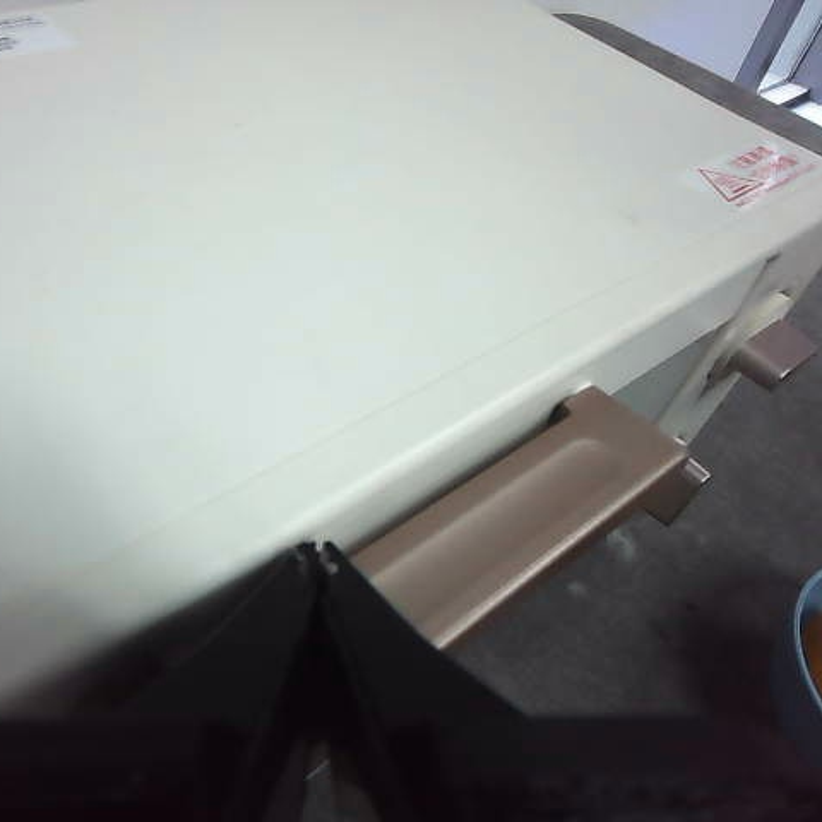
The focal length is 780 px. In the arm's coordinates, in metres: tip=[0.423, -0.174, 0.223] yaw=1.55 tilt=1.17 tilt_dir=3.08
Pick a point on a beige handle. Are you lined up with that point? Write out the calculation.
Beige handle: pixel (526, 516)
Where the gripper would land if it went straight down: (319, 614)
Offset right in the picture ≈ 0.045 m
Offset up in the picture ≈ 0.035 m
Picture right, in the arm's axes = (cos(yaw), sin(yaw)) = (cos(1.55), sin(1.55)) = (0.021, 1.000)
Picture up, in the arm's axes = (-sin(yaw), cos(yaw)) = (-1.000, 0.021)
Move = offset right × picture right + offset up × picture up = 0.045 × (0.021, 1.000) + 0.035 × (-1.000, 0.021) = (-0.034, 0.046) m
Target = tip + move = (0.423, -0.174) + (-0.034, 0.046) = (0.389, -0.128) m
Length of the move = √((-0.034)² + 0.046²) = 0.057 m
Lined up (within 0.02 m)? 0.057 ≥ 0.02, so no
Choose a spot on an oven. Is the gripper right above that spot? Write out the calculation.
Oven: pixel (185, 257)
Where the gripper would land if it went straight down: (319, 614)
Offset right in the picture ≈ -0.032 m
Offset up in the picture ≈ 0.093 m
Picture right, in the arm's axes = (cos(yaw), sin(yaw)) = (cos(1.55), sin(1.55)) = (0.021, 1.000)
Picture up, in the arm's axes = (-sin(yaw), cos(yaw)) = (-1.000, 0.021)
Move = offset right × picture right + offset up × picture up = -0.032 × (0.021, 1.000) + 0.093 × (-1.000, 0.021) = (-0.094, -0.030) m
Target = tip + move = (0.423, -0.174) + (-0.094, -0.030) = (0.329, -0.204) m
Length of the move = √((-0.094)² + (-0.030)²) = 0.099 m
Lined up (within 0.02 m)? 0.099 ≥ 0.02, so no
